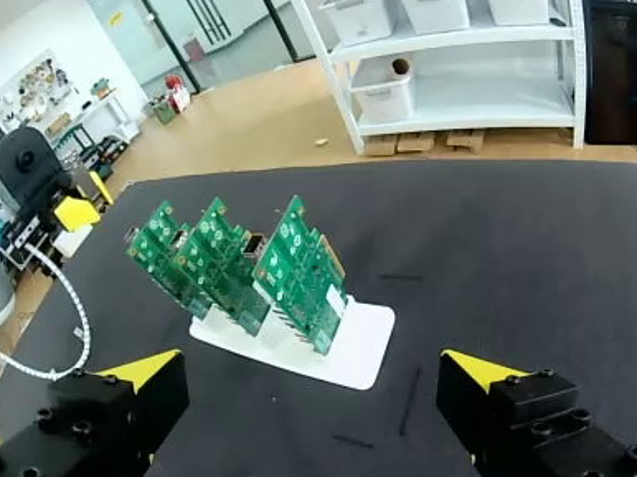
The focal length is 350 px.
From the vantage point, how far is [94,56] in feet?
10.932

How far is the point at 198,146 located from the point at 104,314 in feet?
8.259

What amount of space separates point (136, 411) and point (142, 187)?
2.608 feet

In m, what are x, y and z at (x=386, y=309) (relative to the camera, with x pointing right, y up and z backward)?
(0.062, -0.065, -0.308)

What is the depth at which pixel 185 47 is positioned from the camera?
351.4 centimetres

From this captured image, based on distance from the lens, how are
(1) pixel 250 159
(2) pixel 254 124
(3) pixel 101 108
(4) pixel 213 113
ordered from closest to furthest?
1. (1) pixel 250 159
2. (2) pixel 254 124
3. (4) pixel 213 113
4. (3) pixel 101 108

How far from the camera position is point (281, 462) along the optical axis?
0.246m

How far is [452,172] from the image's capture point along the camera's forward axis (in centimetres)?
39.4

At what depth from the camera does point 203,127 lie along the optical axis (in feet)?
9.790

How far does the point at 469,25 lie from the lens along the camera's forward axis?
1085 millimetres

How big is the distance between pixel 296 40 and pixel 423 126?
2.261 metres

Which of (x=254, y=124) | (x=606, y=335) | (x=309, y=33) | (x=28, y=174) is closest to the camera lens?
(x=606, y=335)

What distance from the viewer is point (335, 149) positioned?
188.5cm

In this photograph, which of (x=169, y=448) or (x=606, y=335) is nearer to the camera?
(x=606, y=335)

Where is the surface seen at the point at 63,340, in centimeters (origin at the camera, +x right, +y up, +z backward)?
(-45.7, -18.4, -48.2)

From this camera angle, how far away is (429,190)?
38.8 centimetres

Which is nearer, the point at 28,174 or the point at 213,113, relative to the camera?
the point at 28,174

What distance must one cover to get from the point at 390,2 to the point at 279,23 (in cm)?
217.2

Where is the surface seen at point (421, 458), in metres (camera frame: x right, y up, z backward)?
(0.075, -0.161, -0.211)

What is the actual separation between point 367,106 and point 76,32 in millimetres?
4078

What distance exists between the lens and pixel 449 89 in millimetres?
1590

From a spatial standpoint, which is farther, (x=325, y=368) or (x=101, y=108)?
(x=101, y=108)

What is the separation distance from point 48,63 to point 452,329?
4.620 m
